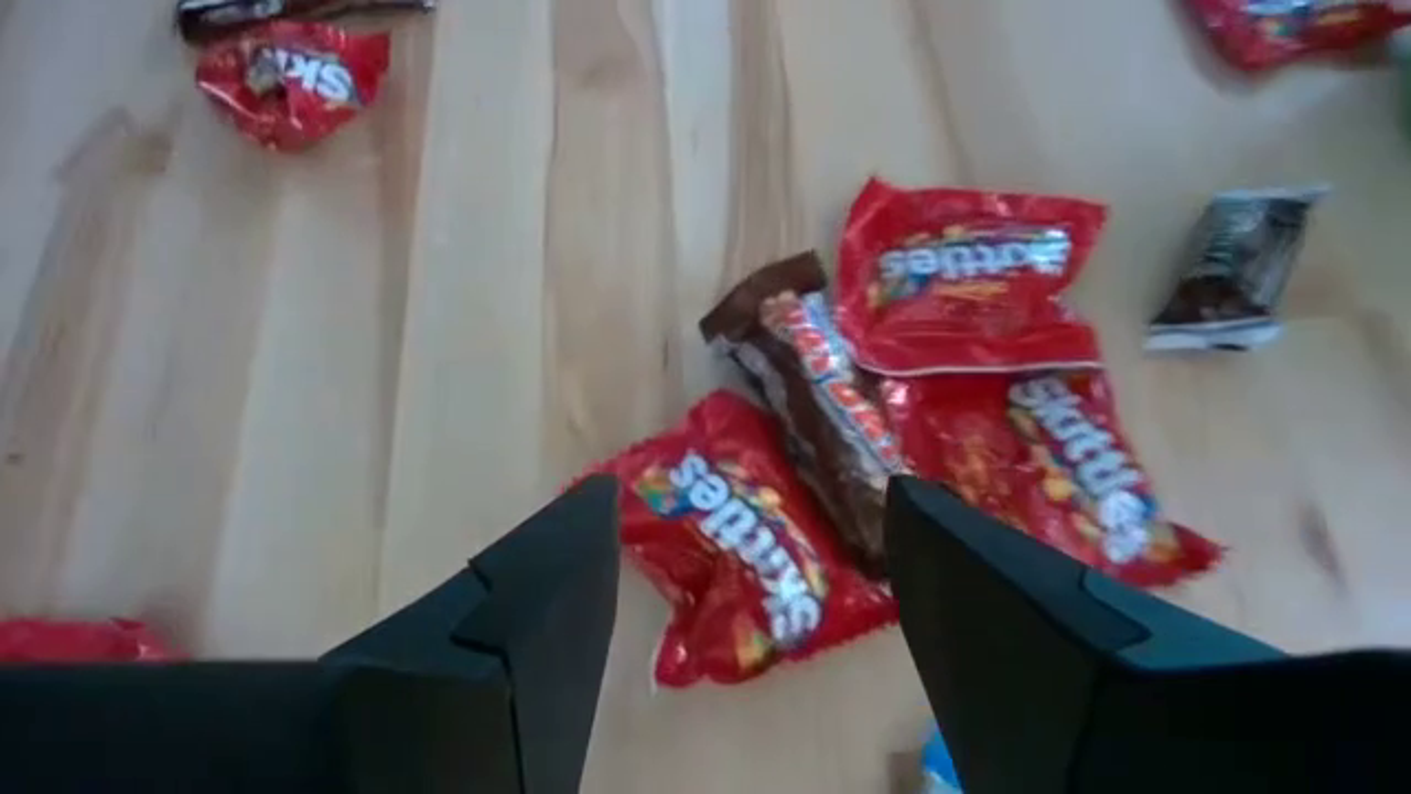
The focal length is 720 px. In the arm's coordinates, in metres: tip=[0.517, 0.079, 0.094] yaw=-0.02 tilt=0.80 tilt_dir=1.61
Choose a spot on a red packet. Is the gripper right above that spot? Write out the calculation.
Red packet: pixel (739, 561)
Spot straight below the gripper: (764, 594)
Gap right in the image: about -0.006 m
Gap up in the image: about 0.008 m
Image right, in the arm's axes = (cos(yaw), sin(yaw)) = (cos(-0.02), sin(-0.02)) = (1.000, -0.020)
Image up, in the arm's axes = (-sin(yaw), cos(yaw)) = (0.020, 1.000)
Move = gap right * image right + gap up * image up = -0.006 * (1.000, -0.020) + 0.008 * (0.020, 1.000) = (-0.006, 0.008) m
Target = tip + move = (0.517, 0.079) + (-0.006, 0.008) = (0.511, 0.087) m
Length of the move = sqrt((-0.006)^2 + 0.008^2) = 0.010 m
Lined up (within 0.02 m)? 0.010 < 0.02, so yes
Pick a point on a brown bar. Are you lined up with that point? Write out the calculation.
Brown bar: pixel (821, 409)
Spot straight below the gripper: (764, 594)
Gap right in the image: about 0.016 m
Gap up in the image: about 0.046 m
Image right, in the arm's axes = (cos(yaw), sin(yaw)) = (cos(-0.02), sin(-0.02)) = (1.000, -0.020)
Image up, in the arm's axes = (-sin(yaw), cos(yaw)) = (0.020, 1.000)
Move = gap right * image right + gap up * image up = 0.016 * (1.000, -0.020) + 0.046 * (0.020, 1.000) = (0.017, 0.046) m
Target = tip + move = (0.517, 0.079) + (0.017, 0.046) = (0.534, 0.125) m
Length of the move = sqrt(0.017^2 + 0.046^2) = 0.049 m
Lined up (within 0.02 m)? 0.049 >= 0.02, so no
